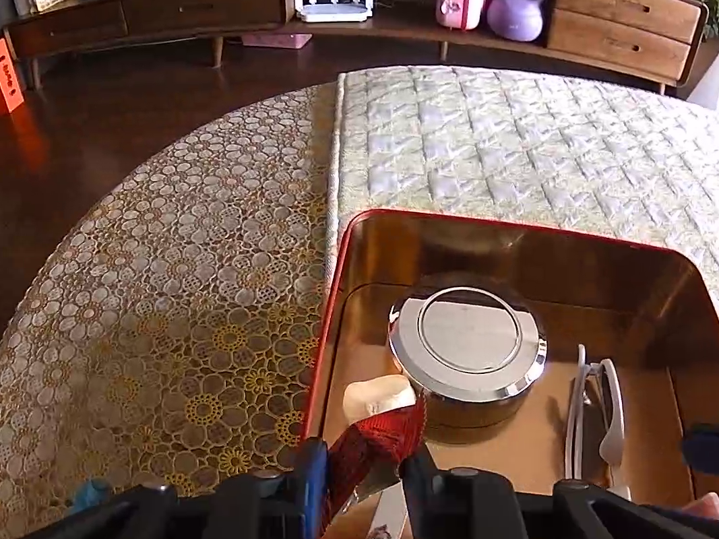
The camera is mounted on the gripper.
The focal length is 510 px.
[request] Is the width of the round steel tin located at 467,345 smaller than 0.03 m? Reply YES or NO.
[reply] NO
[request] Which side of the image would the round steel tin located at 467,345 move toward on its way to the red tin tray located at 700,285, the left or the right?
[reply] Right
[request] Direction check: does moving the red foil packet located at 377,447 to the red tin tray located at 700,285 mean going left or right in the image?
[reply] Right
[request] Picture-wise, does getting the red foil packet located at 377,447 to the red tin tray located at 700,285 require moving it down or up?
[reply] Up
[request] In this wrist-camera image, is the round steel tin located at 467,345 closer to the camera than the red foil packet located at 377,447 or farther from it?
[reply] Farther
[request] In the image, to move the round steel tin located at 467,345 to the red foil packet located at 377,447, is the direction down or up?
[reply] Down
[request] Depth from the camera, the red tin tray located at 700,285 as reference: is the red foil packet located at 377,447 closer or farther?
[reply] Closer
